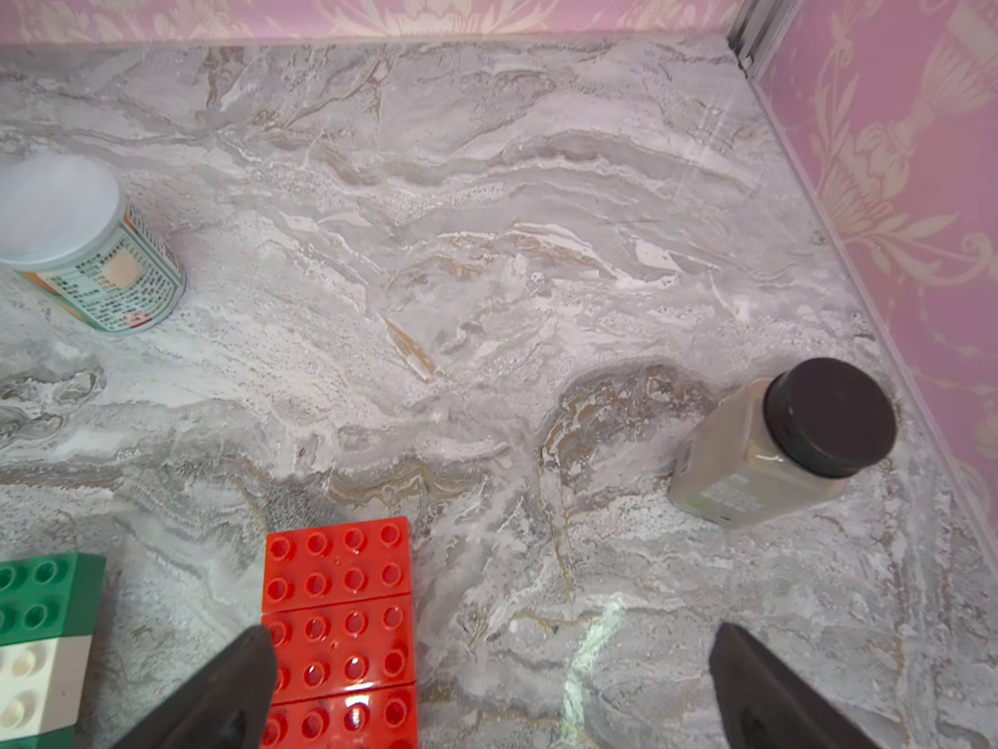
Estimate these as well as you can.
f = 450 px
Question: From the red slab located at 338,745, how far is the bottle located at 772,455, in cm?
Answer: about 20 cm

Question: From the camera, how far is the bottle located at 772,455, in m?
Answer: about 0.18 m

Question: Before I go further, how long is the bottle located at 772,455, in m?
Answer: about 0.10 m

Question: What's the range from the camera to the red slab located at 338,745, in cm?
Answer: about 18 cm

